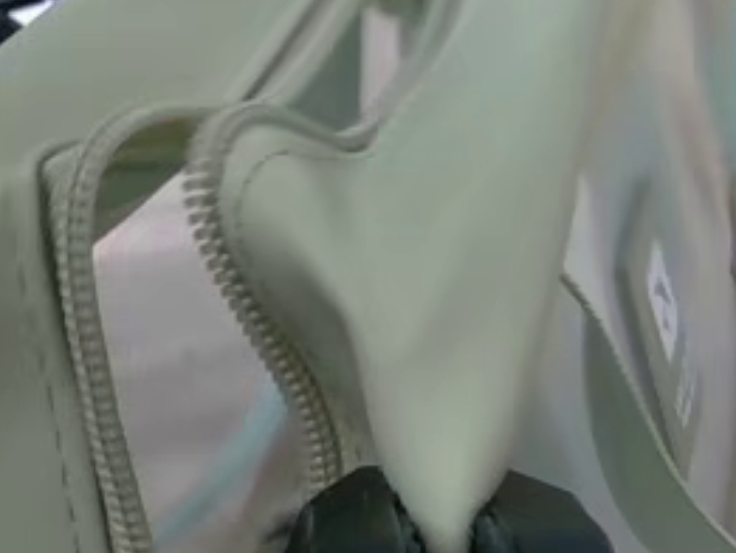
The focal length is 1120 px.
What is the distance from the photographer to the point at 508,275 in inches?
3.88

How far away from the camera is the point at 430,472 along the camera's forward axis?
83 mm

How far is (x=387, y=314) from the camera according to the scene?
9.6cm

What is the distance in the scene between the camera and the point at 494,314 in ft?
0.310

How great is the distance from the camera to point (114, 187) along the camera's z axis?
0.354 ft

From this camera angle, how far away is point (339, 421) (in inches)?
3.97

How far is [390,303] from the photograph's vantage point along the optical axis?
0.097 meters

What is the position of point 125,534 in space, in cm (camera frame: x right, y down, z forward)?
(-2.3, 2.4, 10.2)

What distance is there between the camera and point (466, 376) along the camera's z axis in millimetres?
89

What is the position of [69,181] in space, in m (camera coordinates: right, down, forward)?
(-0.028, -0.009, 0.104)

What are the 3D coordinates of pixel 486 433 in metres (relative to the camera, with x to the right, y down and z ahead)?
(0.009, 0.012, 0.085)

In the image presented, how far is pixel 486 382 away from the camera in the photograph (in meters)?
0.089
